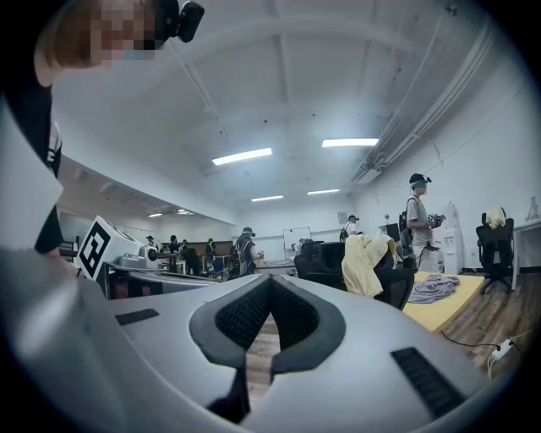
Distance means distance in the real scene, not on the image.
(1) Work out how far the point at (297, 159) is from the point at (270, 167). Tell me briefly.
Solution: Around 3.1 ft.
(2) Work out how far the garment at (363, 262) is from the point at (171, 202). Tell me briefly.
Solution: Around 12.8 ft.
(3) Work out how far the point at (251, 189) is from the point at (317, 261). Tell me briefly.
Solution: Around 15.3 ft.
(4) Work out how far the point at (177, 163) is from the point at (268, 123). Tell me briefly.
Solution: Around 8.7 ft.
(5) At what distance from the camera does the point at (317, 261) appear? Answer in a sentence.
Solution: I'd estimate 5.0 ft.
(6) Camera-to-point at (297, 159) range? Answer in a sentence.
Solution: The point at (297, 159) sits about 12.5 ft away.
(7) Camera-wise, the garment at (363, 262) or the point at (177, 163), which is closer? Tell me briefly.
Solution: The garment at (363, 262).
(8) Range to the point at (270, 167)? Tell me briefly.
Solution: 13.6 ft from the camera.
